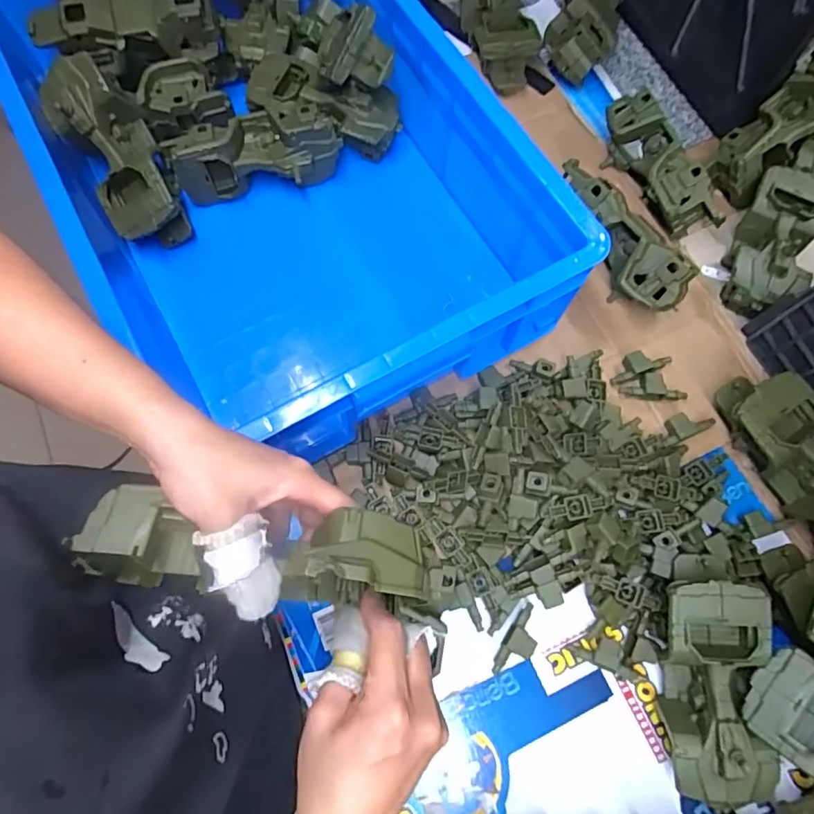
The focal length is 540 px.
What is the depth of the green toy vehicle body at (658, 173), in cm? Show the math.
Opposite edges: (622, 96), (716, 226)
True size ≈ 18.4 cm
Size in pixels = √((716 - 622)² + (226 - 96)²) = 160 px
Distance from the camera = focal length · true size / size in pixels = 540 · 18.4 / 160 = 62.1 cm
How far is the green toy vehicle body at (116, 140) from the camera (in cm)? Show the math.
Opposite edges: (58, 56), (176, 246)
True size ≈ 23.3 cm
Size in pixels = √((176 - 58)² + (246 - 56)²) = 224 px
Distance from the camera = focal length · true size / size in pixels = 540 · 23.3 / 224 = 56.2 cm
